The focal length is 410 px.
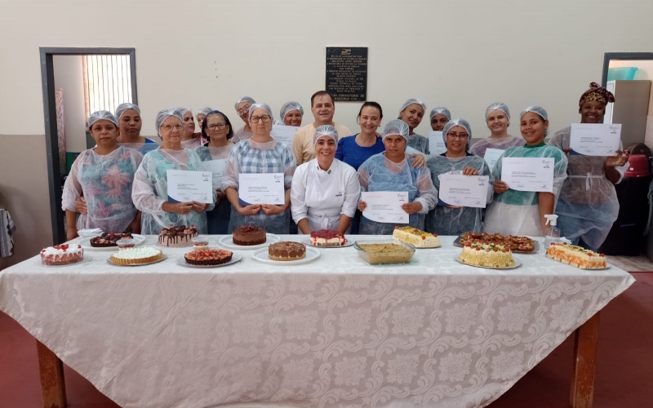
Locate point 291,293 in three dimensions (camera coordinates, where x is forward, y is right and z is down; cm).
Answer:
(231, -20, 51)

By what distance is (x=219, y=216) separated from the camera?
4031 mm

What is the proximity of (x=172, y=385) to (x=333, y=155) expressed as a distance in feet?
6.78

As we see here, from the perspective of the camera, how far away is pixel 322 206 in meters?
3.40

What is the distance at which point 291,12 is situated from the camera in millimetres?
5516

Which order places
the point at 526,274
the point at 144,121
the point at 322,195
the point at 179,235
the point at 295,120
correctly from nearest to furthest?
the point at 526,274, the point at 179,235, the point at 322,195, the point at 295,120, the point at 144,121

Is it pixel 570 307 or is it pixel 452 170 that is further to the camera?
pixel 452 170

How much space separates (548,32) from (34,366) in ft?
22.4

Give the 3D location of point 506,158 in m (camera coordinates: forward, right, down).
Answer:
(3.42, 1.51, -0.38)

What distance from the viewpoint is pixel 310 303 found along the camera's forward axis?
231 cm

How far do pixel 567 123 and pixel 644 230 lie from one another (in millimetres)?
2528

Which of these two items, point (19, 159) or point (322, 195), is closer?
point (322, 195)

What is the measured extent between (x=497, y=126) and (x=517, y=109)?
187 centimetres

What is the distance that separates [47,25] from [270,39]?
304 centimetres

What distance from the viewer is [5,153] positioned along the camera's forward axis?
574 centimetres

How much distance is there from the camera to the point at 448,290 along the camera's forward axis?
7.58 ft

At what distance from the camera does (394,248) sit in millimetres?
2574

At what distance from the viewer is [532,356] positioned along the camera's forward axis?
92.8 inches

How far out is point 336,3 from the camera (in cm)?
550

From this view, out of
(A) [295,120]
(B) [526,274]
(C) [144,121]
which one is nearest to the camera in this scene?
(B) [526,274]

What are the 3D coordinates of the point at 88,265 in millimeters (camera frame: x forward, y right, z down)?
(2436, -1419, 368)

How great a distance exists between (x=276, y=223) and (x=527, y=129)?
2.29 metres
